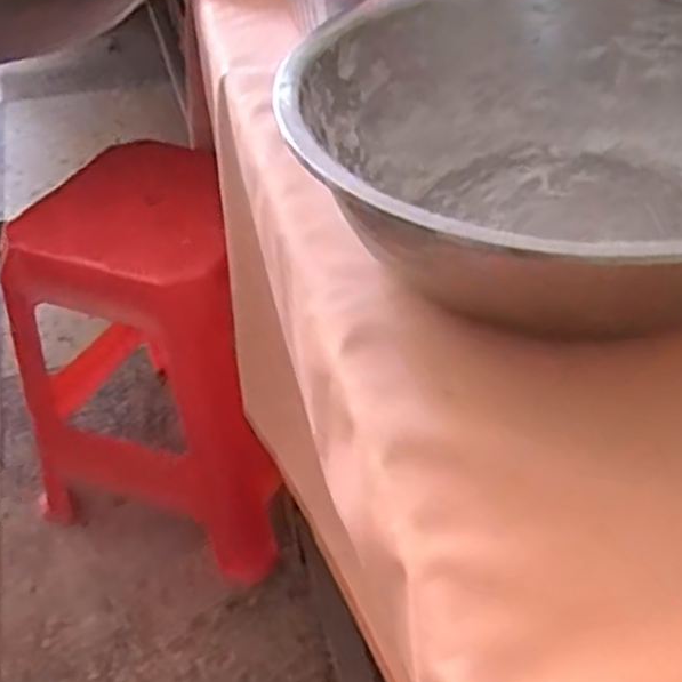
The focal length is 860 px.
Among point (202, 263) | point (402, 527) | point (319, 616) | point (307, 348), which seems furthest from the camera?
point (319, 616)

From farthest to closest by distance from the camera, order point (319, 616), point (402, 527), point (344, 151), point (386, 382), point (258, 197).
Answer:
point (319, 616) > point (258, 197) > point (344, 151) > point (386, 382) > point (402, 527)

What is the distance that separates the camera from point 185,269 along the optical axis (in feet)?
3.271

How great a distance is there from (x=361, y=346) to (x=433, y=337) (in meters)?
0.044

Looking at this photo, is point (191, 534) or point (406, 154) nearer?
point (406, 154)

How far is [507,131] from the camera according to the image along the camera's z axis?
666mm

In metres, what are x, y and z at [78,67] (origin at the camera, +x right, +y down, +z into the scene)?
(-0.724, -0.756, 2.462)

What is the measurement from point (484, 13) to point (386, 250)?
9.56 inches

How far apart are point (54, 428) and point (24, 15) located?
0.547 m

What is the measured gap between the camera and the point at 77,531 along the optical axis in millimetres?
1234

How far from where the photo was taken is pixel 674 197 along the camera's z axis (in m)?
0.579

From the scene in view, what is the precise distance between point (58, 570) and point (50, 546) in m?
0.037

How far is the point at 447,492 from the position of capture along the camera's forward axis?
0.400 m

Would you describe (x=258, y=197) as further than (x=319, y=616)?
No

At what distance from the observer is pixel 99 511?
1.234 meters

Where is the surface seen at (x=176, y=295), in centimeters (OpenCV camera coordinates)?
(-18.2, -5.0, 97.3)

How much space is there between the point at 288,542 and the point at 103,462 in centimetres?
28.4

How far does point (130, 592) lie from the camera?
1.203 meters

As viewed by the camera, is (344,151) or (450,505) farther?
(344,151)

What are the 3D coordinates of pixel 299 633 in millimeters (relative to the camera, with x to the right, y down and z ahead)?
(-55, 396, 1162)

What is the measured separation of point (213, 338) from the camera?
103.4 centimetres

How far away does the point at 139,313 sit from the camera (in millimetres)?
1002

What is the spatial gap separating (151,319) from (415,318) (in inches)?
23.98
